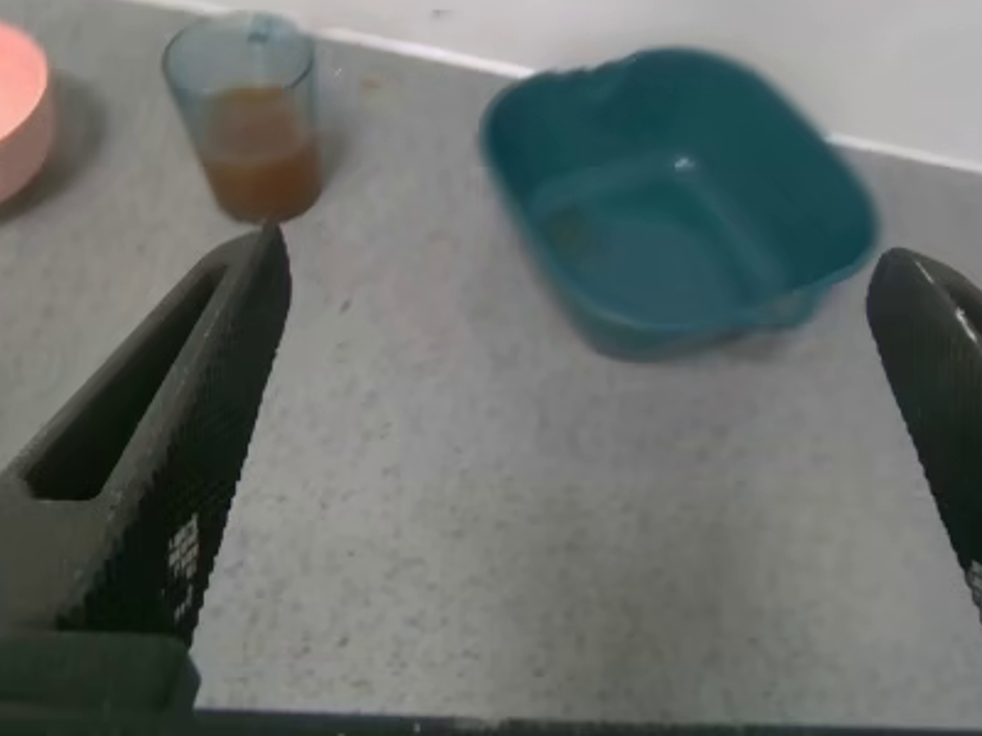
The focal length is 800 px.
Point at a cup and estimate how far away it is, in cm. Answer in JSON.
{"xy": [244, 111], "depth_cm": 43.9}
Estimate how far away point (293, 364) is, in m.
0.46
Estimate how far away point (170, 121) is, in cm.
57.5
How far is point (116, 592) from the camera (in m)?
0.07
